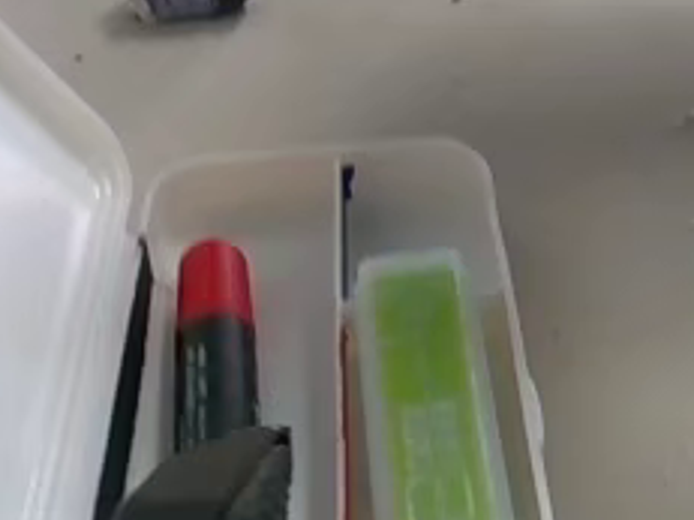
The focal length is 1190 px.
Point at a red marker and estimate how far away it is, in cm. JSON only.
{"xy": [214, 278], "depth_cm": 25.8}
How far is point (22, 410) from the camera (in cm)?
23.3
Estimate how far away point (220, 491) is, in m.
0.082
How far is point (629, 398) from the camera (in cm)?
25.1
